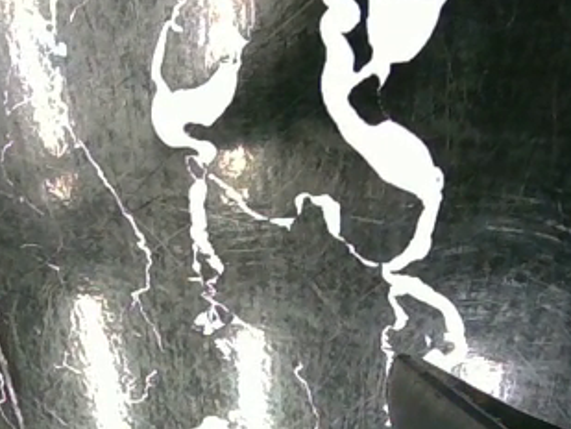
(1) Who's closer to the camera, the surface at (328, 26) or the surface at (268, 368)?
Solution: The surface at (328, 26).
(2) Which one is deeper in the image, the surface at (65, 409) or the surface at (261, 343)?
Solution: The surface at (65, 409).
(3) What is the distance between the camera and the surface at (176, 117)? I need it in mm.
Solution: About 164mm.
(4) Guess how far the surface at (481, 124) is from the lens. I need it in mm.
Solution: About 146mm.
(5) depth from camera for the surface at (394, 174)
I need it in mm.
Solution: About 157mm.
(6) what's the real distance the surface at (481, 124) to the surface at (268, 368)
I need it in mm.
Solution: About 86mm.
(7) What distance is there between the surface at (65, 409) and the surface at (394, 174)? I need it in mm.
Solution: About 141mm.
